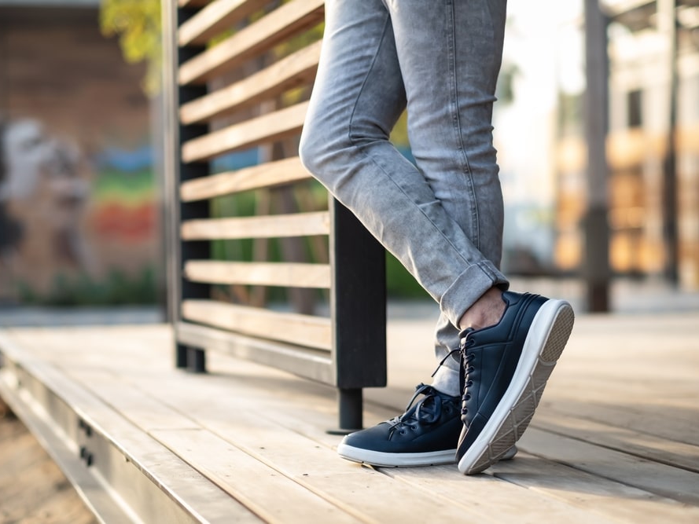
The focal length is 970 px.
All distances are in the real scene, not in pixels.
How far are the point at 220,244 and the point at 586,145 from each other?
4.90 meters

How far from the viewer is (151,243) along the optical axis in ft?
43.4

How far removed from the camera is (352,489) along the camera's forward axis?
160cm

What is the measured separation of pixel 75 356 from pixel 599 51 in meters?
4.87

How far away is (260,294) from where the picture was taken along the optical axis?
544 centimetres

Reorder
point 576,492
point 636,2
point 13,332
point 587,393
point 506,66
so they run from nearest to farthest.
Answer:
1. point 576,492
2. point 587,393
3. point 13,332
4. point 506,66
5. point 636,2

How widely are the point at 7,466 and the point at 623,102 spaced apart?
10592mm

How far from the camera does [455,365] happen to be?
5.97 ft

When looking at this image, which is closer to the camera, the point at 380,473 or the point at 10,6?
the point at 380,473

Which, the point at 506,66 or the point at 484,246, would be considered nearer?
the point at 484,246

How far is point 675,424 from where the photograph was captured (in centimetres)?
225

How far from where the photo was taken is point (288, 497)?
1.53m

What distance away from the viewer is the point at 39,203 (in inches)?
510

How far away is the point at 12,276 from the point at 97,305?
1.72 m

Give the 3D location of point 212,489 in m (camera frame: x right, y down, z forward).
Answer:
(-0.23, 0.38, 1.60)

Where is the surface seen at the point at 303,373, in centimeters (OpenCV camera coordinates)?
(-11, 27, 238)

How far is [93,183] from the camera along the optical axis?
13092 millimetres

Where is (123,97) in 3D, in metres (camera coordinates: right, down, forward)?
(-3.11, -2.26, 13.25)

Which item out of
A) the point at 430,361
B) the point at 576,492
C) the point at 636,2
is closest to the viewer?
the point at 576,492

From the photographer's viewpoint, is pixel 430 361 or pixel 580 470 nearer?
pixel 580 470

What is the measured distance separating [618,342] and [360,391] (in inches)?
102

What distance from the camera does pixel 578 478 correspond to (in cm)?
167

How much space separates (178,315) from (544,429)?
168 cm
